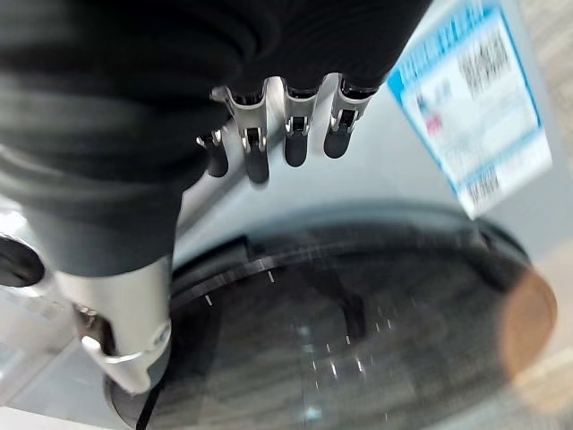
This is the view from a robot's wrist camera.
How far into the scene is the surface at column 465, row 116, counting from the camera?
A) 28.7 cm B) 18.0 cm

B) 18.0 cm

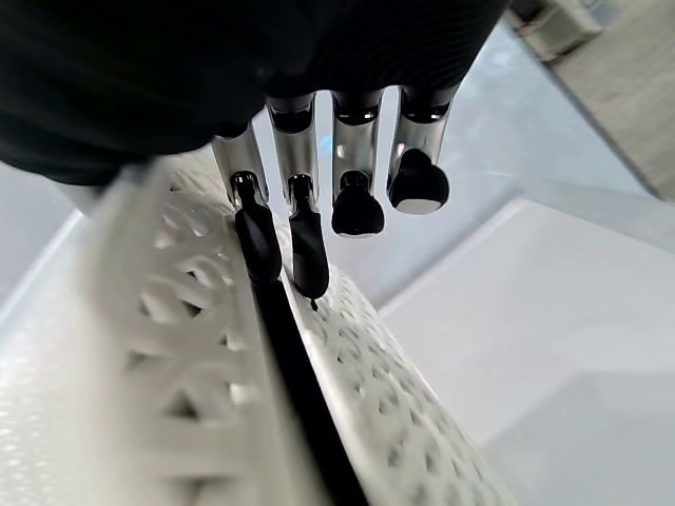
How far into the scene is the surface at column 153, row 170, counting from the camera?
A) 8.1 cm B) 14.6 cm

A) 8.1 cm

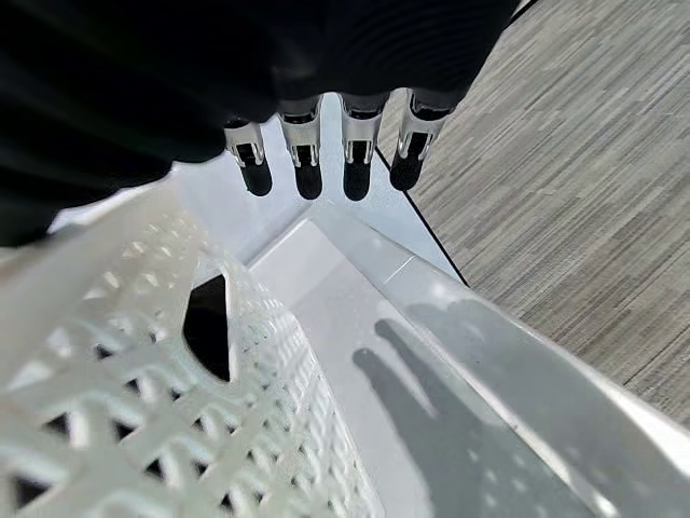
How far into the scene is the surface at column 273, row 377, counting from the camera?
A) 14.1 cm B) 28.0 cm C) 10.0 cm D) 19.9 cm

A) 14.1 cm

